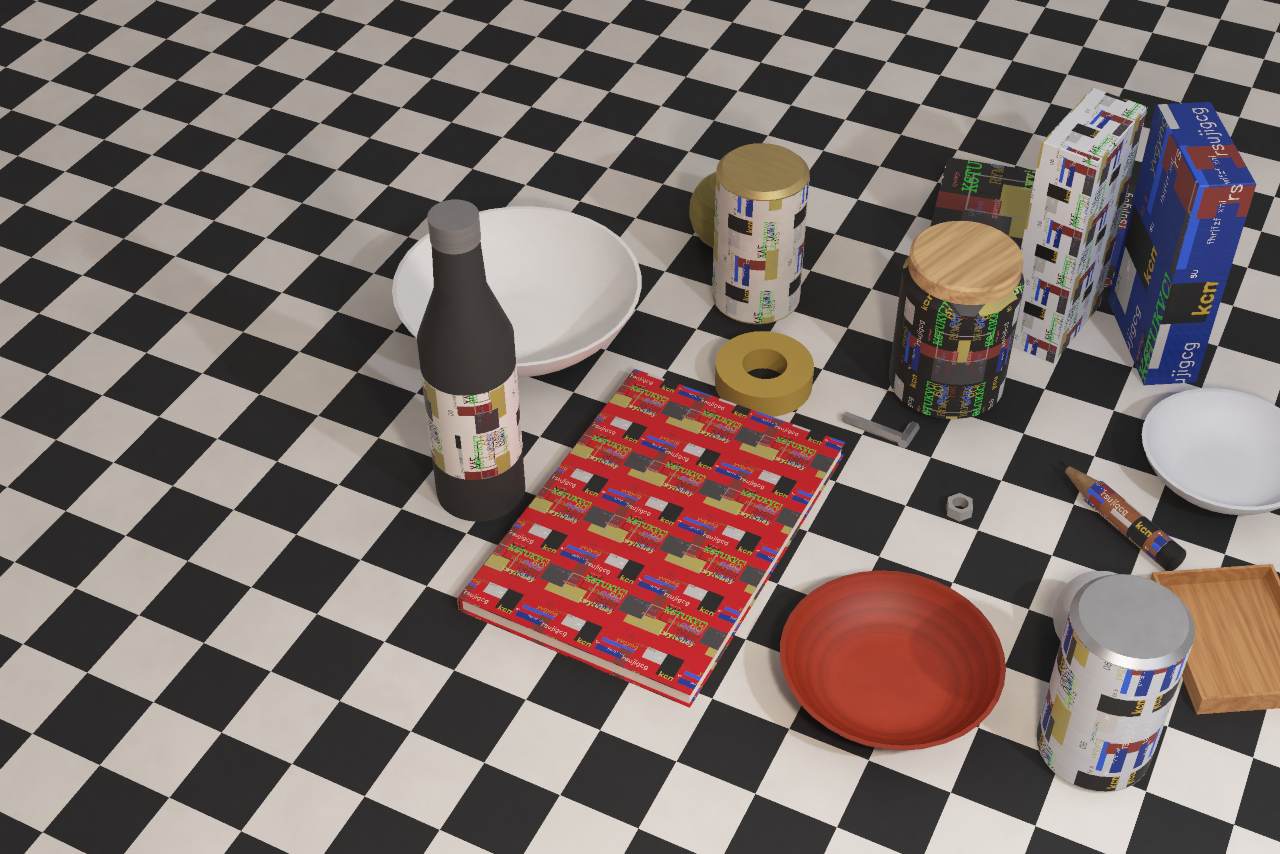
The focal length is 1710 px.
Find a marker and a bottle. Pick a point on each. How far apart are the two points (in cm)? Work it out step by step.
Marker: at (1128, 520), depth ≈ 111.1 cm
Bottle: at (469, 375), depth ≈ 104.2 cm
Gap in the image plane ≈ 43.1 cm
Depth gap = 111.1 − 104.2 = 6.9 cm
Distance = √(gap in the image plane² + depth gap²) = √(43.1² + 6.9²) = 43.6 cm
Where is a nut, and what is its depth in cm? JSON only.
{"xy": [962, 502], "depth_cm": 113.9}
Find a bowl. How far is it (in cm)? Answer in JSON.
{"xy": [1217, 449], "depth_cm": 117.3}
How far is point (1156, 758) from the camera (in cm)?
99.9
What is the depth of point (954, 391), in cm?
117.5
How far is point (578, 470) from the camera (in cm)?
114.9
